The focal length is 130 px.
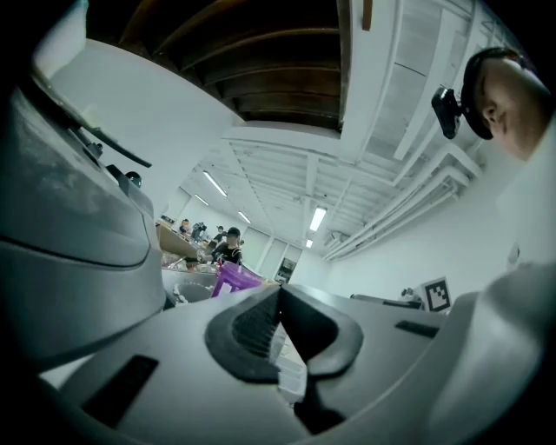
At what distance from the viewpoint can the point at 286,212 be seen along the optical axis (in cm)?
387.4

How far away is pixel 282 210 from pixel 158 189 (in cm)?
316.7

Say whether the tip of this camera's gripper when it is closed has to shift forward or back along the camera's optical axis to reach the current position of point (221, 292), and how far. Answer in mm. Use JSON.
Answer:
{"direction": "forward", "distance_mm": 271}

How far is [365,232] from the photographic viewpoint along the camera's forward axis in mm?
2265

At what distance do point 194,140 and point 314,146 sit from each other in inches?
51.08

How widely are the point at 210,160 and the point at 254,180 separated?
50.50 inches

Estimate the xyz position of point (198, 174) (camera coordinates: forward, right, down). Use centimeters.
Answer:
(367.3, -253.5, -149.3)

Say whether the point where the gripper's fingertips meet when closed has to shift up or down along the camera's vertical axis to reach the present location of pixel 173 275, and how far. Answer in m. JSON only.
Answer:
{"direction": "down", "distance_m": 0.162}

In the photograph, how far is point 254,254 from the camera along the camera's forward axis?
500.6cm

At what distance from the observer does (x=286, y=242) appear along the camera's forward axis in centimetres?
505.7

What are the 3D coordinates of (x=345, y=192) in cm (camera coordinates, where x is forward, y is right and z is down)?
(205.6, 113.8, -48.5)

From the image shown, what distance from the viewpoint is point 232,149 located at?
2.301 m

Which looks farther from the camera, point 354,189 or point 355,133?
point 354,189

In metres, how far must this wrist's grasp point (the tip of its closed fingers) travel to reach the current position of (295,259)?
4.958

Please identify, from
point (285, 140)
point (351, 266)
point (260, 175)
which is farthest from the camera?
point (351, 266)

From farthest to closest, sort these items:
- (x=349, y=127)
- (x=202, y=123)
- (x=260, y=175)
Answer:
(x=260, y=175) → (x=202, y=123) → (x=349, y=127)

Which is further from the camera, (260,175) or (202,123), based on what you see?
(260,175)

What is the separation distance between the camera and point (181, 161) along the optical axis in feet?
3.554

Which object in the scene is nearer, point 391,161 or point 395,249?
point 391,161

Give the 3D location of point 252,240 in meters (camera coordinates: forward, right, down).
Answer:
(5.171, -1.037, 0.776)

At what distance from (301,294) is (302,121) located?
1.696 meters

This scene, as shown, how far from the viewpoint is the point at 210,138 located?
1267 millimetres

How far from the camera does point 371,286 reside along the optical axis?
1.934 m

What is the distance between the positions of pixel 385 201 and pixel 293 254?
372.6 centimetres

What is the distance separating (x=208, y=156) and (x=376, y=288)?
14.581 ft

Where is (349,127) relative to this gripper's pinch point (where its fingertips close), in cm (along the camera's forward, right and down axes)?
(82.6, 62.8, -89.0)

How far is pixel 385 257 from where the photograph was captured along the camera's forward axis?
189.5 cm
